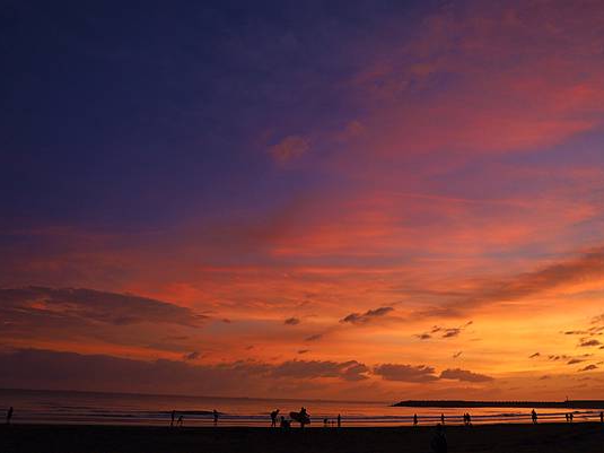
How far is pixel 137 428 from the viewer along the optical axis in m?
53.7

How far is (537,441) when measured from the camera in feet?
142

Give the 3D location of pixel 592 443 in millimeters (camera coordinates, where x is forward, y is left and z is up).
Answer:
(39378, -20672, -15475)

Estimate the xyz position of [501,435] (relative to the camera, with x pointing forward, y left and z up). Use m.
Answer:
(50.69, -18.26, -19.12)

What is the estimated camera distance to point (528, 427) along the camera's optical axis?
5678 centimetres

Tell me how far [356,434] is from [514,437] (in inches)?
563

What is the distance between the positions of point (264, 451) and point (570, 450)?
20923mm

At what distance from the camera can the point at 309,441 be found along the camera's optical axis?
47.6 metres

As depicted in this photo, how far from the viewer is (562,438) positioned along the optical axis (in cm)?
4341

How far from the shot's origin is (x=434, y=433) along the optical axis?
179 feet

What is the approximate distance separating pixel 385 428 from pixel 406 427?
364 cm

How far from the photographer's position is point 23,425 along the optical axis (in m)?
51.0

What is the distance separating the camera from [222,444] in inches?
1736

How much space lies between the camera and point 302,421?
54.6 metres

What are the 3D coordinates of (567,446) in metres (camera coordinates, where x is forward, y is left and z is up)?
(38.68, -18.55, -15.42)

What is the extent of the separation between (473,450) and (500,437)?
34.8ft

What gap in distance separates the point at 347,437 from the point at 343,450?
28.4ft
